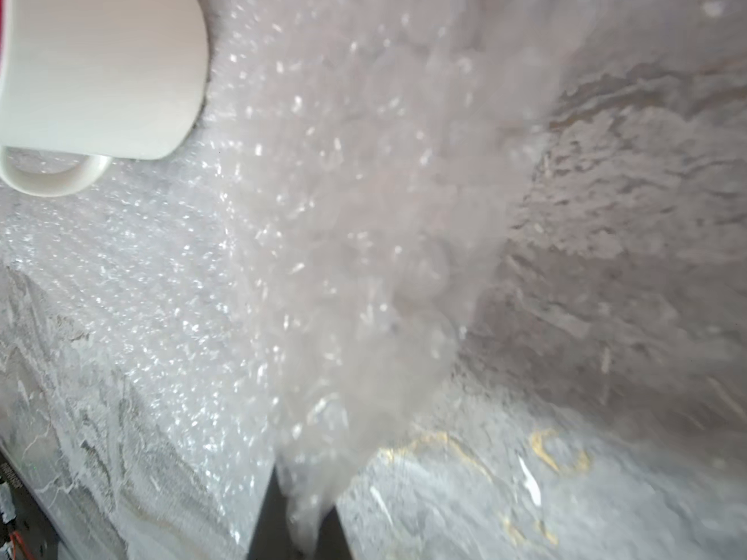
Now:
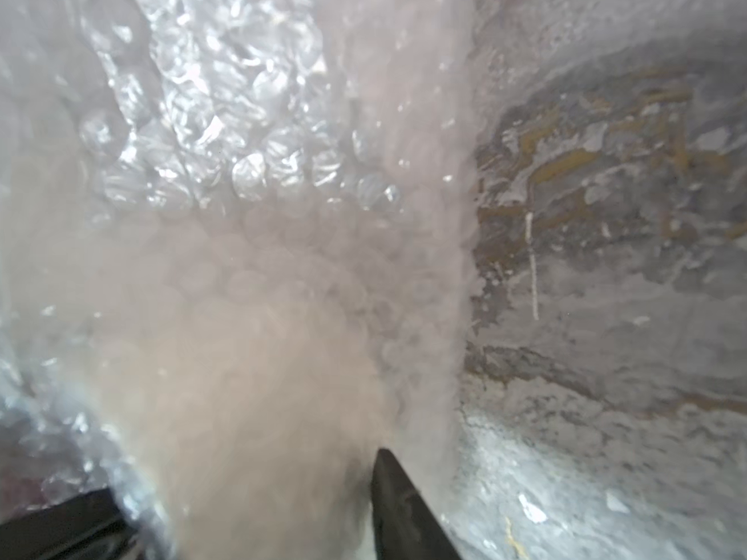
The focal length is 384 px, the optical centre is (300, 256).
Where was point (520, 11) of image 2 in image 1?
out of view
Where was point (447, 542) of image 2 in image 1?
on the gripper
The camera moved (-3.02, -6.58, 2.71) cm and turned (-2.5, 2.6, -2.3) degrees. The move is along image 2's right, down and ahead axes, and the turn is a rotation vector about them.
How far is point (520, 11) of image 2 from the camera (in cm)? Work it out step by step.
Match in image 1: out of view, so can't triangulate
Depth ~ 9.7 cm
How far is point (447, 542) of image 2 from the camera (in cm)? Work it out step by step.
Match in image 1: it moves with the camera, so can't triangulate
Depth ~ 6.6 cm
